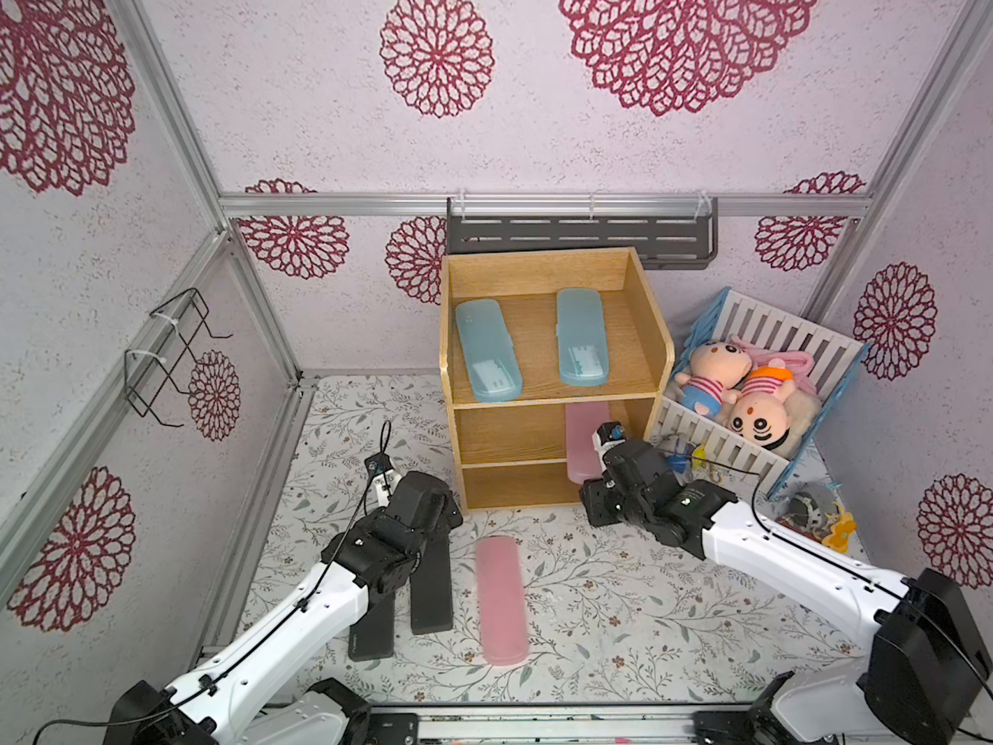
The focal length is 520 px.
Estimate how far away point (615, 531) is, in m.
0.979
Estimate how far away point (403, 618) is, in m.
0.874
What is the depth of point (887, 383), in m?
0.956
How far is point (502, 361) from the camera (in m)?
0.780
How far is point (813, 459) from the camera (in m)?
1.089
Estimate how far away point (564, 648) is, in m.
0.844
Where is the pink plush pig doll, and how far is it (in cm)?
(716, 367), 105.0 cm
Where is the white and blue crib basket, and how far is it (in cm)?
(754, 384), 103.7 cm
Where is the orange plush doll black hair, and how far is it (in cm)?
(760, 414), 97.3 cm
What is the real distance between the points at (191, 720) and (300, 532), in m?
0.591
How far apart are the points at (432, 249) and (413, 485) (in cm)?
60.0
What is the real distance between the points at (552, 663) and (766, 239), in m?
0.897
